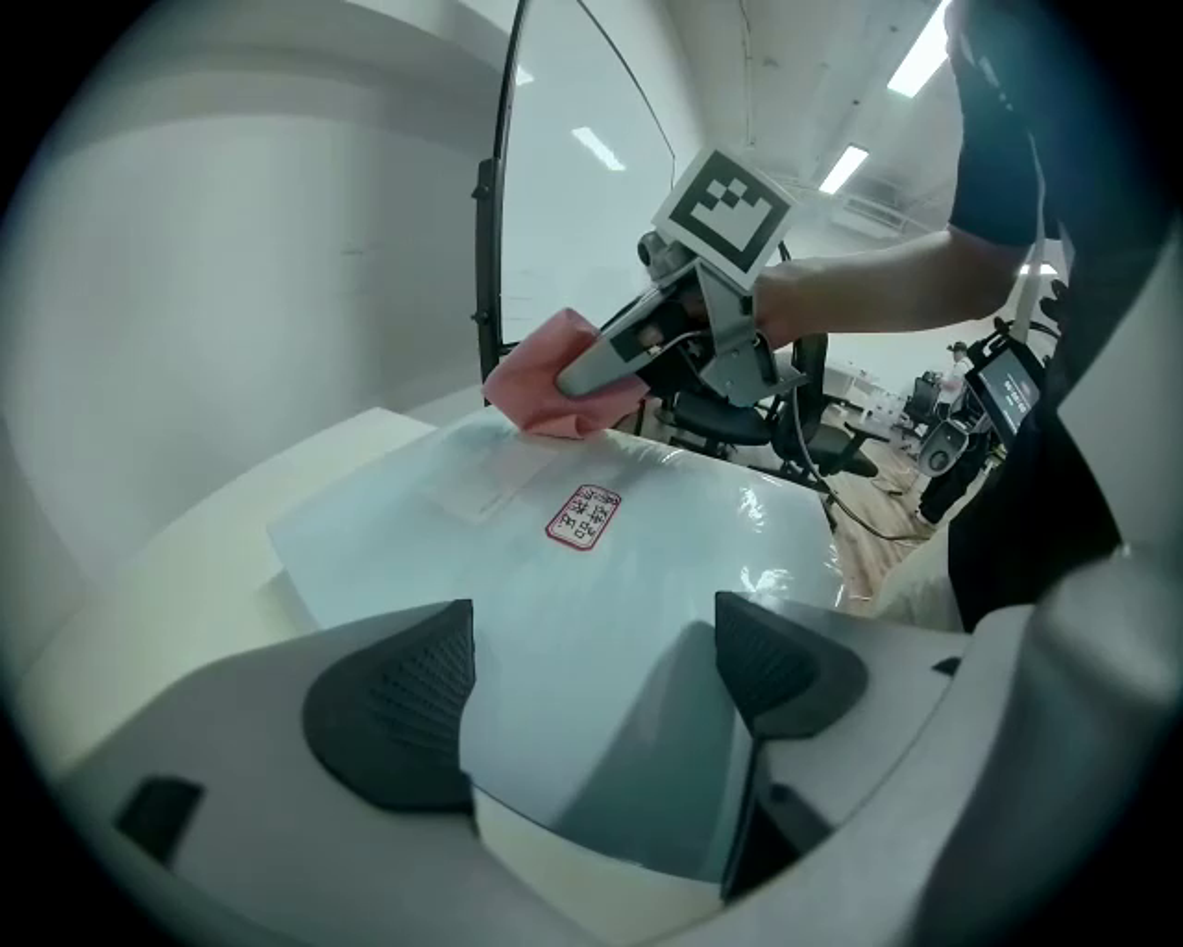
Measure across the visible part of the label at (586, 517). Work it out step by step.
Physical size ≈ 3.0 cm
Endpoints: (564, 503), (605, 529)
Size in the image = √((605 - 564)² + (529 - 503)²) = 49 px
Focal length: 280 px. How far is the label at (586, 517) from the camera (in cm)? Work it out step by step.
Depth = focal length · physical size / size in the image = 280 · 3.0 / 49 = 17.1 cm
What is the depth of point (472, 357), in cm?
78.0
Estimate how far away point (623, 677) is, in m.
0.090
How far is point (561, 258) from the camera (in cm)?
53.8
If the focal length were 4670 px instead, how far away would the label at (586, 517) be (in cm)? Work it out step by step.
Depth = focal length · physical size / size in the image = 4670 · 3.0 / 49 = 285.9 cm
